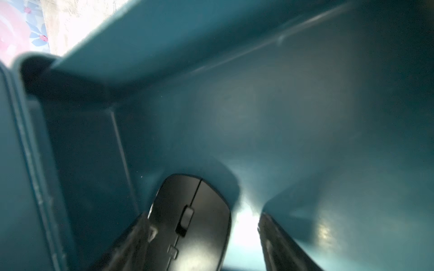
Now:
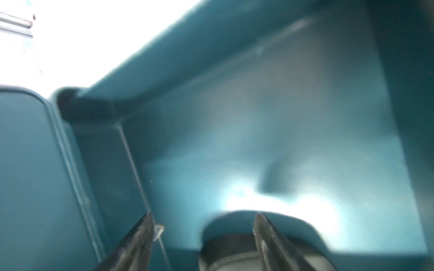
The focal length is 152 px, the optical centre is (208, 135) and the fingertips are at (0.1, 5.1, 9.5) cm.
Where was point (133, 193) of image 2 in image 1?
[121, 188]
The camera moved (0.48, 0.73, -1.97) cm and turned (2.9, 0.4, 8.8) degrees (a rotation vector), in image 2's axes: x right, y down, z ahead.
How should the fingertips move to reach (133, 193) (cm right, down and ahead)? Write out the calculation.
In image 1: (121, 188)
Lens distortion: small, but non-square pixels can throw off triangulation
Depth by eye ~ 14.8 cm
Right of the camera ~ -7.2 cm
Down from the camera ~ 5.2 cm
From the fingertips = (right, down, depth) - fingertips = (-7.2, 5.2, 14.8) - (0.1, 5.1, 9.5) = (-7.3, 0.1, 5.3) cm
Between the fingers? no
